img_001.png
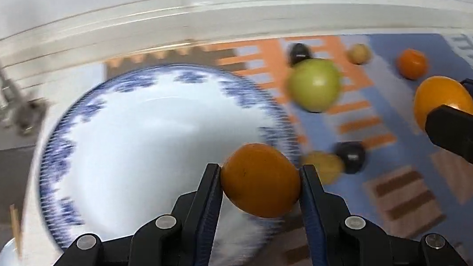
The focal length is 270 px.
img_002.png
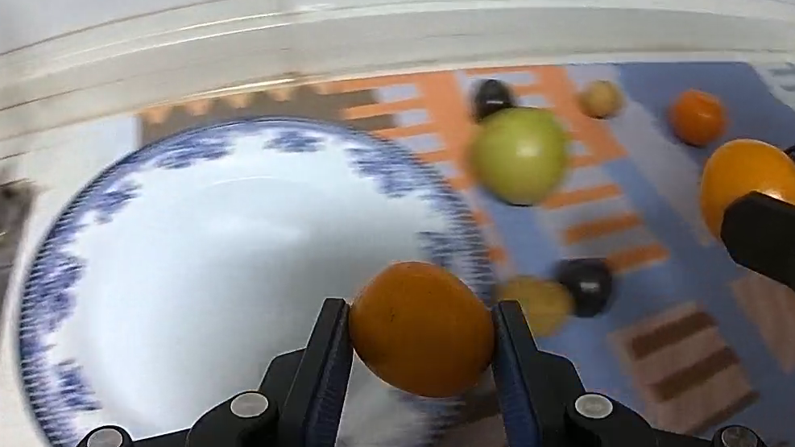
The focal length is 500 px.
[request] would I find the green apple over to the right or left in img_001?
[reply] right
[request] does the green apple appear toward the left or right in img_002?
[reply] right
